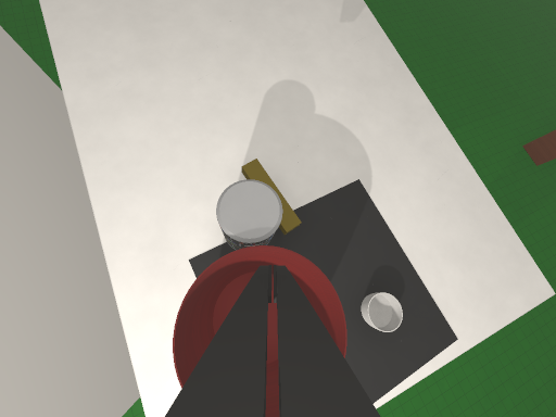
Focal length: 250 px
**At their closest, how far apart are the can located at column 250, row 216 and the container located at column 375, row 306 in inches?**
6.4

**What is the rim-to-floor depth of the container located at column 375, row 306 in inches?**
0.8

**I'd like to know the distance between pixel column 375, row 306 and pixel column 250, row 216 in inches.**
9.4

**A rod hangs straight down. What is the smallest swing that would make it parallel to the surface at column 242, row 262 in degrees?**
11

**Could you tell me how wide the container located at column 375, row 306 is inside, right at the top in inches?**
1.9

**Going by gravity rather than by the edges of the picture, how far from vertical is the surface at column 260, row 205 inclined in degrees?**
90

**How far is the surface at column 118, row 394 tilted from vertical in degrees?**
0

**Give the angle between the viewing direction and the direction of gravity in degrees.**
18

